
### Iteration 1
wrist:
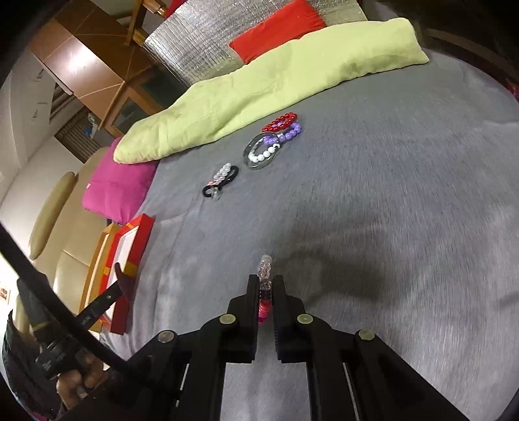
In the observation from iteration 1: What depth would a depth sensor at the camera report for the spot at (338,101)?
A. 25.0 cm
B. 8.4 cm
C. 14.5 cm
A

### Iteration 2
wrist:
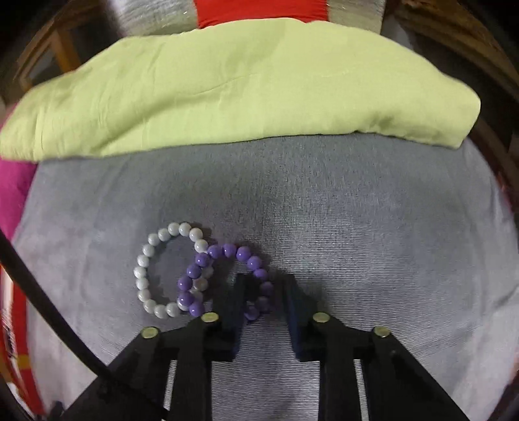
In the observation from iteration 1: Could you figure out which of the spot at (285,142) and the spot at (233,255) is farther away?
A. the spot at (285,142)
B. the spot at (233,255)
A
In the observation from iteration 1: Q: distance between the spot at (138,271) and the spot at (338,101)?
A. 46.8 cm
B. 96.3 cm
A

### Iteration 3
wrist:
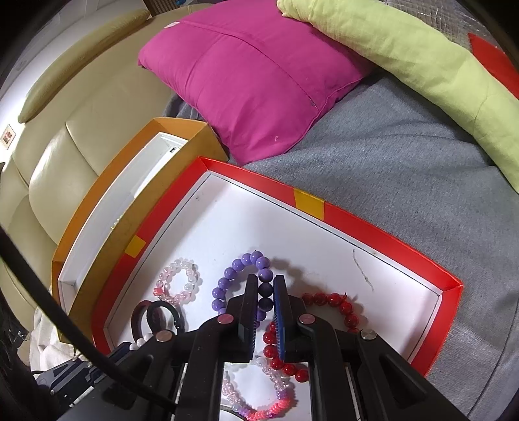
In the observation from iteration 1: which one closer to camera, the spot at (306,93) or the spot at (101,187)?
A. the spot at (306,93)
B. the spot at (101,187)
A
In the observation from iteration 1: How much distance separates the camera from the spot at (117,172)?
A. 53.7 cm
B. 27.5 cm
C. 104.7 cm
A
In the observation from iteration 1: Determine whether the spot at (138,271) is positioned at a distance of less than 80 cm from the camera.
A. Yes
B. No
A
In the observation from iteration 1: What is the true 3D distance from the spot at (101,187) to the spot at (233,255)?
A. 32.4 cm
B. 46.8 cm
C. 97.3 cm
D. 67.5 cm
D
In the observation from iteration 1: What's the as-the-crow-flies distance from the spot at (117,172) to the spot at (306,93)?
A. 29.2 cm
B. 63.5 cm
B
